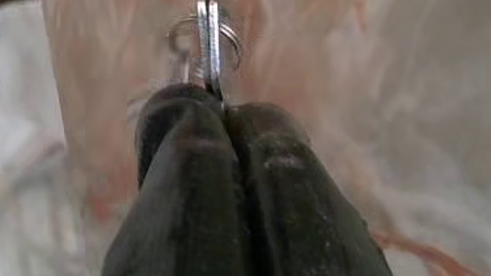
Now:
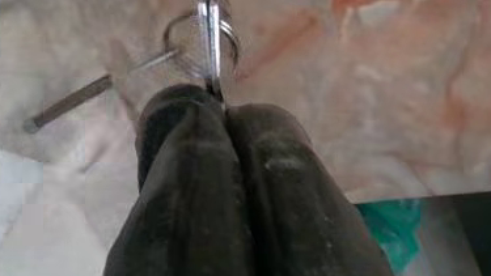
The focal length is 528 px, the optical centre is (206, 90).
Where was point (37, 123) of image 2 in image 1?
out of view
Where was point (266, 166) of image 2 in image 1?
on the gripper
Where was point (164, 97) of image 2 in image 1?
on the gripper
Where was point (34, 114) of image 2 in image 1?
out of view
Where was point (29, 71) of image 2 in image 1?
[33, 261]
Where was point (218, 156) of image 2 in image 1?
on the gripper
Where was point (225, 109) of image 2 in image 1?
on the gripper
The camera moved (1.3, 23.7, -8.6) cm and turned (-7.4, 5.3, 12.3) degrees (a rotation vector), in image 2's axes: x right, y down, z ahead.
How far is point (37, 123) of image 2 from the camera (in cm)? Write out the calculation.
Same point in image 1: out of view, so can't triangulate
Depth ≈ 82.2 cm
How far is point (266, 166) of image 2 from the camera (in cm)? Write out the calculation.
Same point in image 1: it moves with the camera, so can't triangulate
Depth ≈ 7.0 cm
